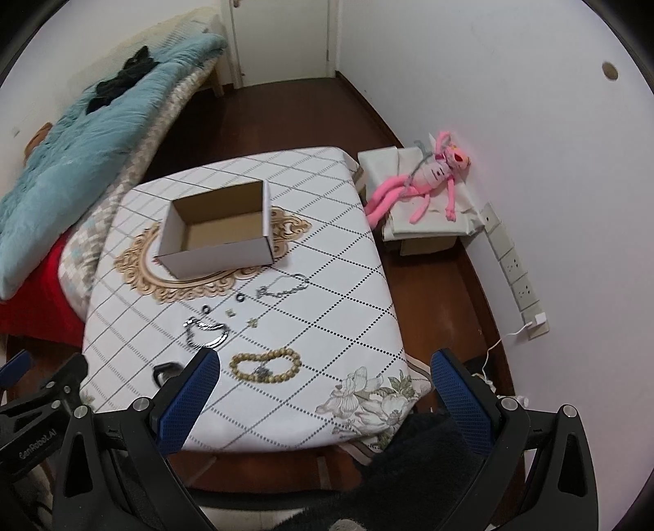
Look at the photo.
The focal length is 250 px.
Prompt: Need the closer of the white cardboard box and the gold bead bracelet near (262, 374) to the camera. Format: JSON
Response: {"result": "gold bead bracelet"}

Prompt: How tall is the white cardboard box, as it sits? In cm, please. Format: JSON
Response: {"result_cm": 6.9}

